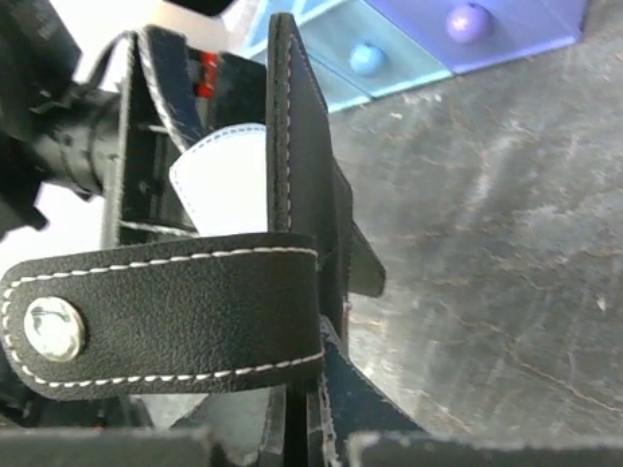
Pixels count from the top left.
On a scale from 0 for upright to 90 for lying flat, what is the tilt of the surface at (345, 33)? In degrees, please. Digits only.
1

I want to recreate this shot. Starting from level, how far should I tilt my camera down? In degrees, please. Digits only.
30

